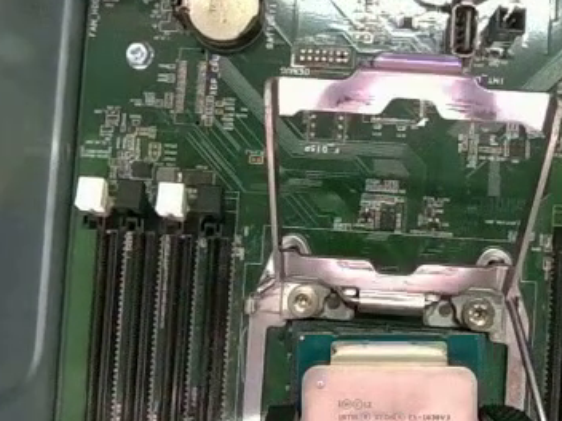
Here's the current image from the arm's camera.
Operator: At what distance from the camera does pixel (120, 396) appear?
Robot: approximately 0.180 m
Operator: Estimate the camera's range to pixel (106, 32).
Robot: approximately 0.183 m
Operator: Find the depth of pixel (87, 217).
Robot: approximately 0.169 m
Operator: How much distance separates the camera from pixel (114, 173)?
Robot: approximately 0.183 m
Operator: Is it more than 0.4 m from the camera to pixel (296, 370)? (Y/N)
Robot: N
Operator: What distance is pixel (470, 318) from the camera at?
Robot: approximately 0.162 m
Operator: How far into the scene is pixel (10, 292), counting from the camera?
Robot: approximately 0.164 m
